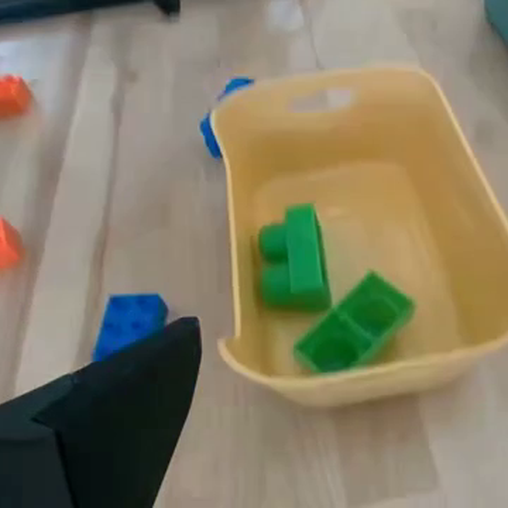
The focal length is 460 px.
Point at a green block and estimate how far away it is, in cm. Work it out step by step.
Location: (346, 340)
Endpoints: (333, 307), (377, 353)
Apparent span = sqrt((377 - 333)**2 + (353 - 307)**2) = 64 px
Actual span ~ 3.4 cm
Depth = focal length * actual span / apparent span = 460 * 3.4 / 64 = 24.4 cm
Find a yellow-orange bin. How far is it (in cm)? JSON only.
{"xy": [342, 140], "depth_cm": 31.6}
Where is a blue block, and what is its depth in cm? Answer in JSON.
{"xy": [136, 315], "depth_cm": 26.5}
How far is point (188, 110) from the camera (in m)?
0.399
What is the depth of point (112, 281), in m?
0.301
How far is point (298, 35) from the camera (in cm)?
45.5
